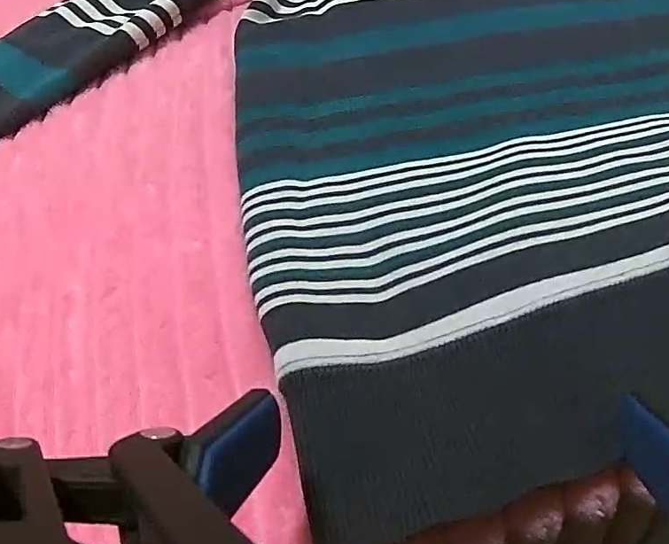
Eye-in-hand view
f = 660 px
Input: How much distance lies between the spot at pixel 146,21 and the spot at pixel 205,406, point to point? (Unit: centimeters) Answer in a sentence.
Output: Going straight from the spot at pixel 146,21 to the spot at pixel 205,406 covers 27.7 centimeters.
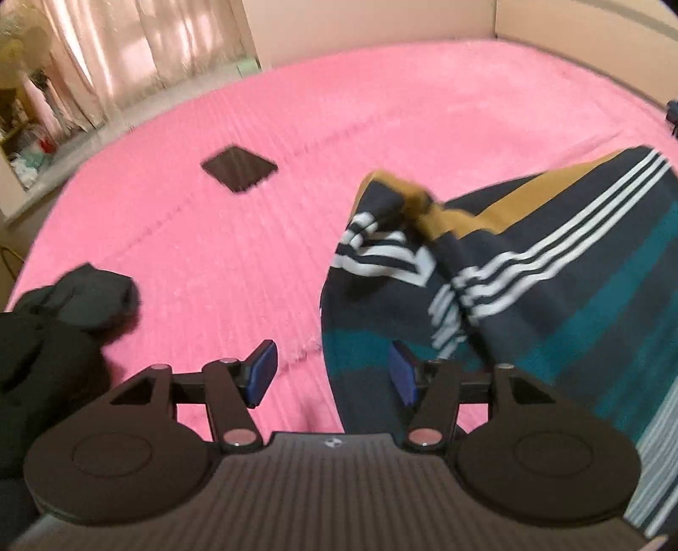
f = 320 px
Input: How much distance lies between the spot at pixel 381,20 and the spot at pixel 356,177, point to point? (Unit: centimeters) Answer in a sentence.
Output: Going straight from the spot at pixel 381,20 to the spot at pixel 356,177 covers 113.5 centimeters.
